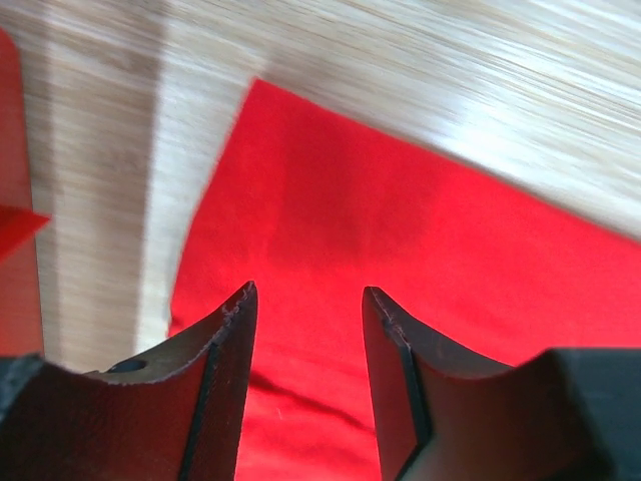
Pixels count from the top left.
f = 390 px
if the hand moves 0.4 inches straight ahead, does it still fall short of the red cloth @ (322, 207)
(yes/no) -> yes
